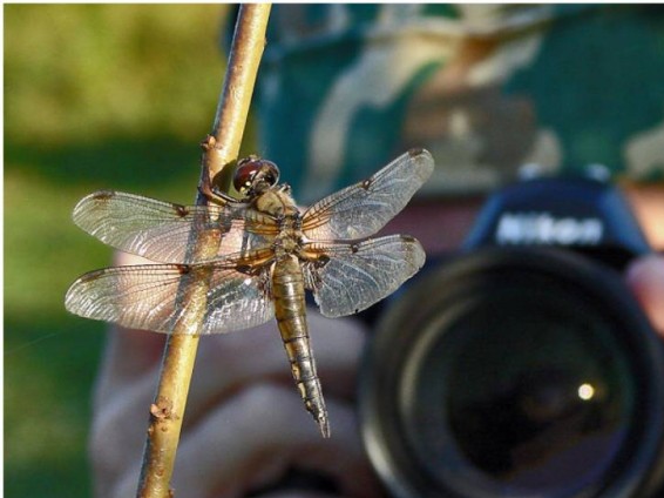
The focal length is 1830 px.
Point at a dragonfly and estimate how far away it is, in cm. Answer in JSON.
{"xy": [255, 258], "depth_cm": 29.4}
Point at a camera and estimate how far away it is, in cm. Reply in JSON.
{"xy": [549, 392], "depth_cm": 50.0}
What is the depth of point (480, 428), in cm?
49.2
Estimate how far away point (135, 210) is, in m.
0.303
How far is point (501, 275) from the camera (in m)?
0.464
